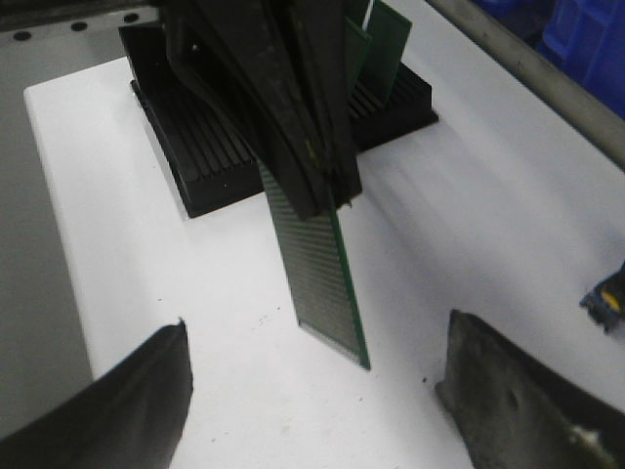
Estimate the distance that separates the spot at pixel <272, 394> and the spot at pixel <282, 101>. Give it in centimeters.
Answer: Around 26.2 centimeters, point to point.
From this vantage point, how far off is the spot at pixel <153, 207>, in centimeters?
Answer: About 44.1 centimeters.
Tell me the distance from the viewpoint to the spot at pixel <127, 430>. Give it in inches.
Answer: 3.2 inches.
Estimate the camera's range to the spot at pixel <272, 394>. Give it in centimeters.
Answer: 34.5 centimeters.
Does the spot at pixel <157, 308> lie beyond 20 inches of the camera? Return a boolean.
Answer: false
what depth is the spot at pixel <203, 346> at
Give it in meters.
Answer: I'd say 0.366 meters.
